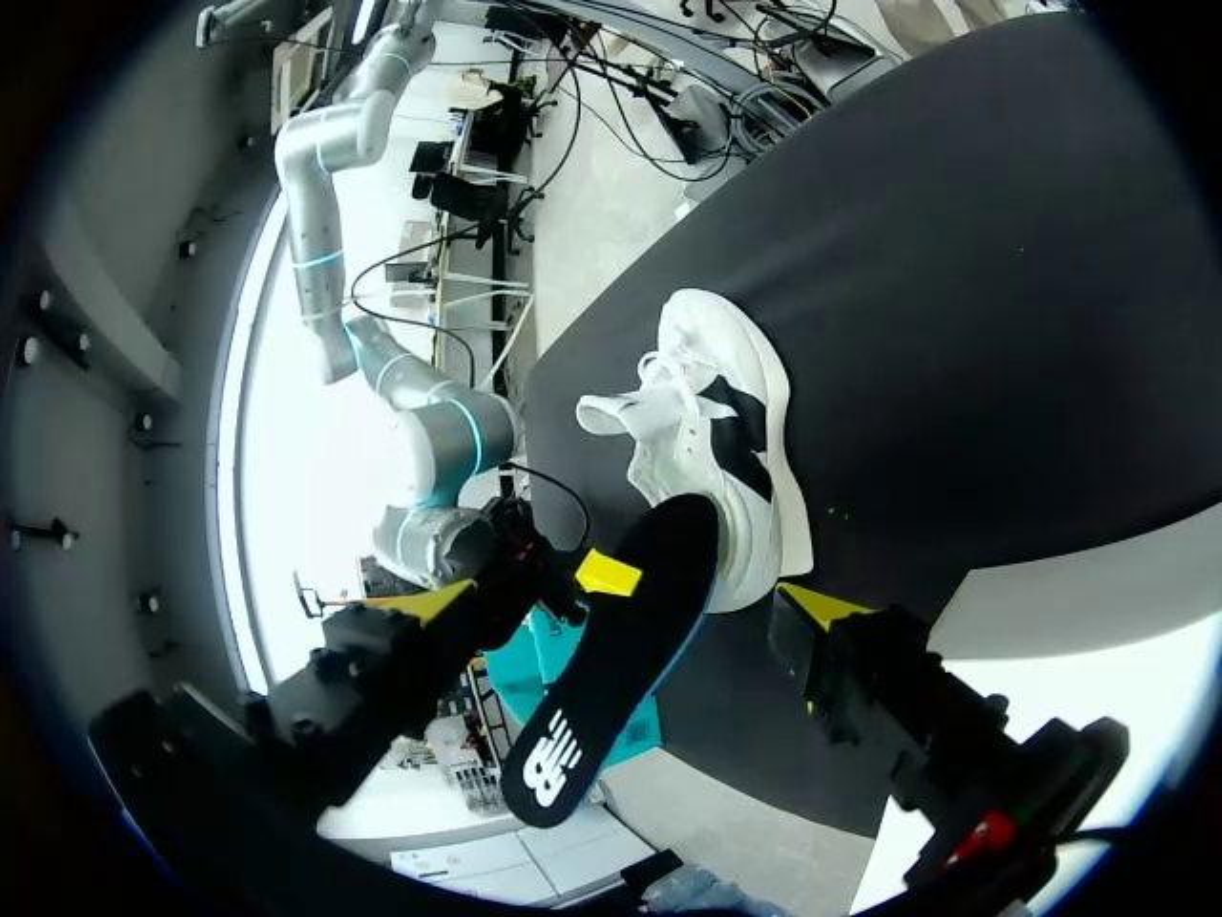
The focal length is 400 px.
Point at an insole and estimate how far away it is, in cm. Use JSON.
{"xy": [638, 635], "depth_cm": 22.4}
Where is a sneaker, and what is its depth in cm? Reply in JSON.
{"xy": [701, 419], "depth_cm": 29.3}
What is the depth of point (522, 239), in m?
3.211
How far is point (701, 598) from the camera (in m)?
0.226
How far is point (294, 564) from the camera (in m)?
2.252
